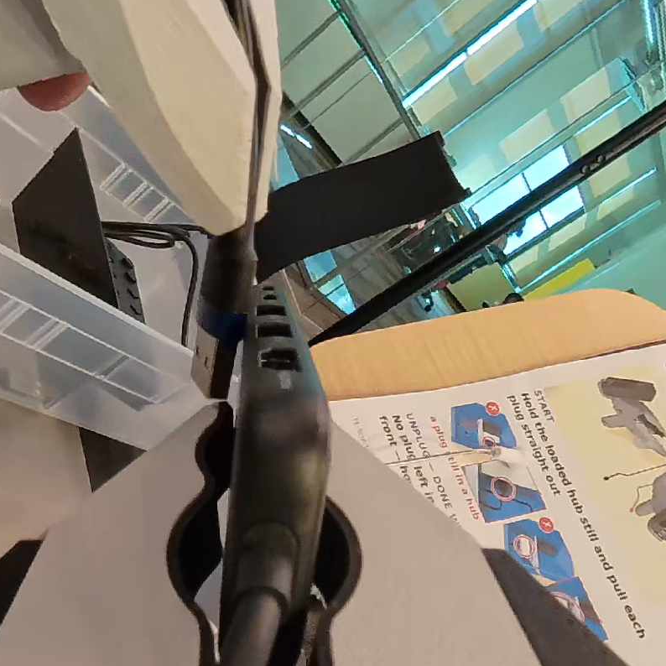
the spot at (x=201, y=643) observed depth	2.8 inches
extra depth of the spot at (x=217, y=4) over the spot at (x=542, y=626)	1.3 inches
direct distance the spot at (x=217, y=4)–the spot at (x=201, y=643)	3.6 inches
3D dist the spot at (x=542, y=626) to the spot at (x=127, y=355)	12.7 inches
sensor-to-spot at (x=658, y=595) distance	11.0 inches
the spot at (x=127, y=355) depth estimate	14.5 inches
